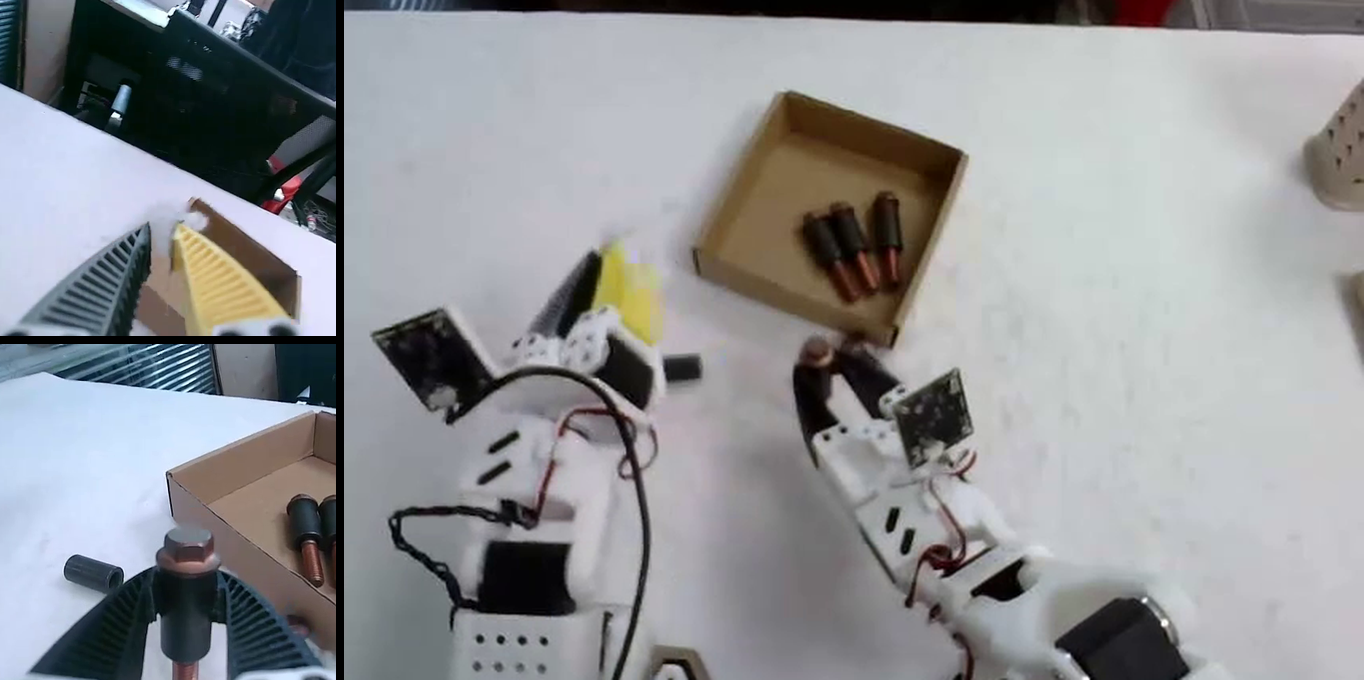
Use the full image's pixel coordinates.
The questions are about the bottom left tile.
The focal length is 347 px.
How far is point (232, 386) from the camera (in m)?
1.10
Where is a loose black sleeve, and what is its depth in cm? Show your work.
Location: (93, 572)
Opposite edges: (89, 588), (98, 560)
Size in pixels = √((98 − 89)² + (588 − 560)²) = 29 px
Actual size ≈ 1.8 cm
Depth = focal length × actual size ÷ size in pixels = 347 × 1.8 ÷ 29 = 21.5 cm
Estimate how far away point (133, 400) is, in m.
0.54
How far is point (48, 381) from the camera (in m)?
0.68
